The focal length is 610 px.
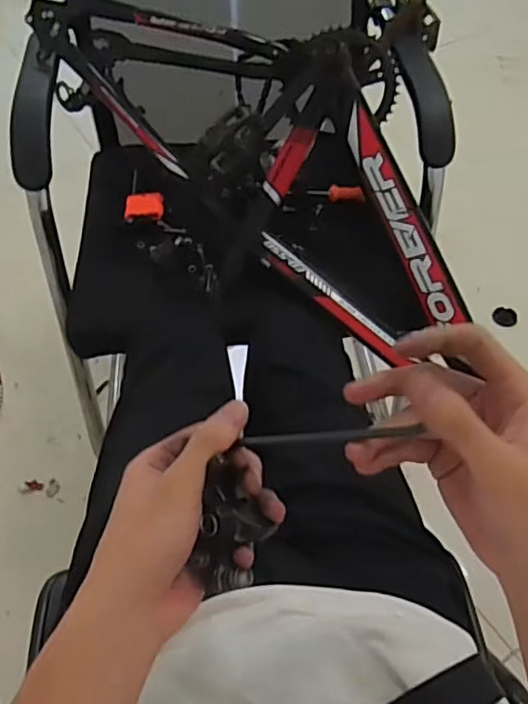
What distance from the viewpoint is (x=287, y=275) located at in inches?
31.03

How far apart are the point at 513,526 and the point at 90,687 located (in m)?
0.221

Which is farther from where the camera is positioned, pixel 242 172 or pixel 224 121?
pixel 242 172

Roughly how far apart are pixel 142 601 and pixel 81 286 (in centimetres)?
58.9

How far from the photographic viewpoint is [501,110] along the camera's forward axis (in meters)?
2.007

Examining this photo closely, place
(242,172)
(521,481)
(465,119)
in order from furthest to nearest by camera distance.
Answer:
(465,119) → (242,172) → (521,481)

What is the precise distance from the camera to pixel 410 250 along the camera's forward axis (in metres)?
0.759

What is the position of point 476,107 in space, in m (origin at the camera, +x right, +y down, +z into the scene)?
(0.706, -0.814, 2.042)

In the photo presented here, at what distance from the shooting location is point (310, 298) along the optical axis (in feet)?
2.536

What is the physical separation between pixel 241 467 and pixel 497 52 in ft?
7.959

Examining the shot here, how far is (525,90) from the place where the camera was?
2.093m

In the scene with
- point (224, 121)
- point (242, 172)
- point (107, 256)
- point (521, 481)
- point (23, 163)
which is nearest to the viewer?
point (521, 481)

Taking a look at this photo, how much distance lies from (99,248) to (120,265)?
4.1 cm

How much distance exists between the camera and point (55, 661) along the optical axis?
0.304m

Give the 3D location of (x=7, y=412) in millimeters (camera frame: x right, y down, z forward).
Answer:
(-511, 122, 1229)

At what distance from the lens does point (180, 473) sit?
32.6 cm

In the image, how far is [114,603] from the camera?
311mm

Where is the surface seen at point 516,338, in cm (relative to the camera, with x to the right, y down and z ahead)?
(57.2, -3.1, 138.7)

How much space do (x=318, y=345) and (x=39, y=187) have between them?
0.375m

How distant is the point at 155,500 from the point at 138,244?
1.968 feet

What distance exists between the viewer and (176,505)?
0.323 meters

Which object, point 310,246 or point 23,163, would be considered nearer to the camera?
point 23,163

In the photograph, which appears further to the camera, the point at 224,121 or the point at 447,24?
the point at 447,24
